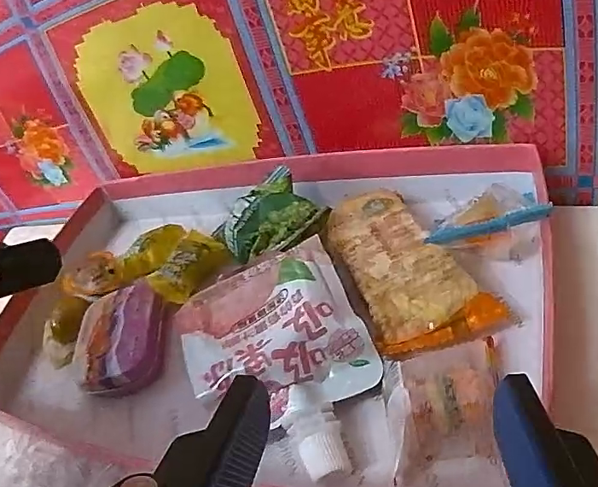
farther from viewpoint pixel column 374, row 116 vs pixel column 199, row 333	pixel column 374, row 116
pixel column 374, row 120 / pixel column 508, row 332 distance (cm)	12.2
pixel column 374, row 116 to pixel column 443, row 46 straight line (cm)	5.2
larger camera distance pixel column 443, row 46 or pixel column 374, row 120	pixel column 374, row 120
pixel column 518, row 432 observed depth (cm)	8.5
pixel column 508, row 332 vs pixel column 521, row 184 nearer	pixel column 508, row 332
